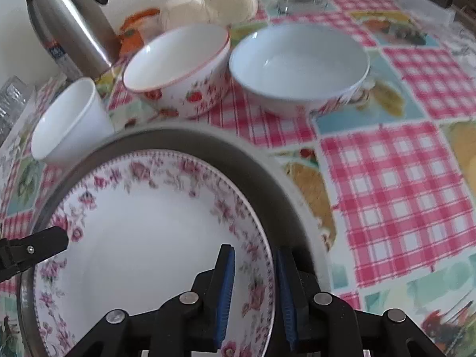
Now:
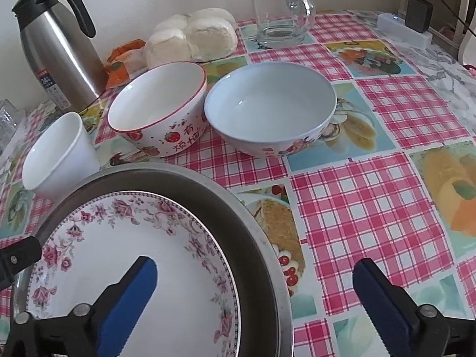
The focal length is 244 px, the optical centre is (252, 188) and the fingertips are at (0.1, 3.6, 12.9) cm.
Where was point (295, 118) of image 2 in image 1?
[326, 79]
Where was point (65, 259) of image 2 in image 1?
[76, 229]
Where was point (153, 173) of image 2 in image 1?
[175, 131]
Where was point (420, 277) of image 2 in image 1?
[450, 251]
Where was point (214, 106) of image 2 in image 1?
[241, 64]
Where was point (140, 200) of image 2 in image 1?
[160, 160]
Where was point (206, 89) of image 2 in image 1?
[230, 48]
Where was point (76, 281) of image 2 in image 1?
[88, 251]
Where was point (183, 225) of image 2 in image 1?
[208, 186]
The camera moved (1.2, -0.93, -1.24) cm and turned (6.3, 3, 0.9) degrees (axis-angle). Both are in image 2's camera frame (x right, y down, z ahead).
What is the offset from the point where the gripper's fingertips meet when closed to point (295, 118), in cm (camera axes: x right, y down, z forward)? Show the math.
Match in image 1: (326, 79)
Lens distortion: too large to triangulate
Depth ~ 21.3 cm
Right of the camera ~ 3.9 cm
Down from the camera ~ -6.3 cm
From the fingertips = (right, down, depth) - fingertips = (3.9, -6.3, 21.3) - (0.1, 3.6, 12.9) = (3.8, -9.9, 8.4) cm
Would the fingertips close on that exact spot? no
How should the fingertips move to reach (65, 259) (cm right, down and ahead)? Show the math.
Match in image 1: (76, 229)
Lens distortion: too large to triangulate
Depth ~ 15.4 cm
Right of the camera ~ -15.8 cm
Down from the camera ~ 6.0 cm
From the fingertips = (right, down, depth) - fingertips = (-15.8, 6.0, 15.4) - (0.1, 3.6, 12.9) = (-15.9, 2.4, 2.5) cm
Would the fingertips close on that exact spot? no
